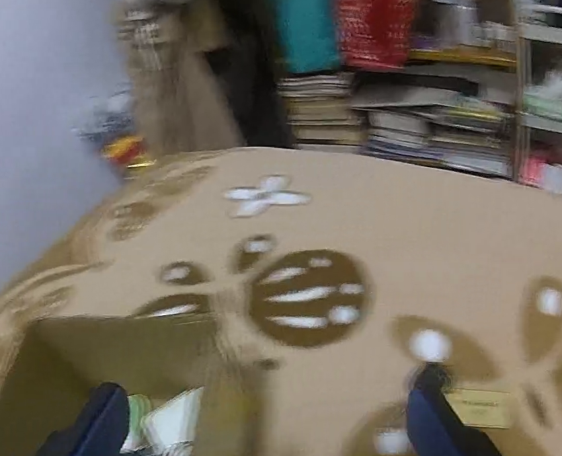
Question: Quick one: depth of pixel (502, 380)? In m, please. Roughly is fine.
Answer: 0.25 m

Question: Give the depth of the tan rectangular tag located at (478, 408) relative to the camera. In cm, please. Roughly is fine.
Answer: 24 cm

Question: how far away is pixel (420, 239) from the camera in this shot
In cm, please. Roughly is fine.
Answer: 39 cm

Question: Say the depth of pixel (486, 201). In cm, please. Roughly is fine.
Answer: 42 cm

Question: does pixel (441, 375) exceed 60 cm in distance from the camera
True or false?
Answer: False

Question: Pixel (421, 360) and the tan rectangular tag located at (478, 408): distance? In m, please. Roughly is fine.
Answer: 0.06 m

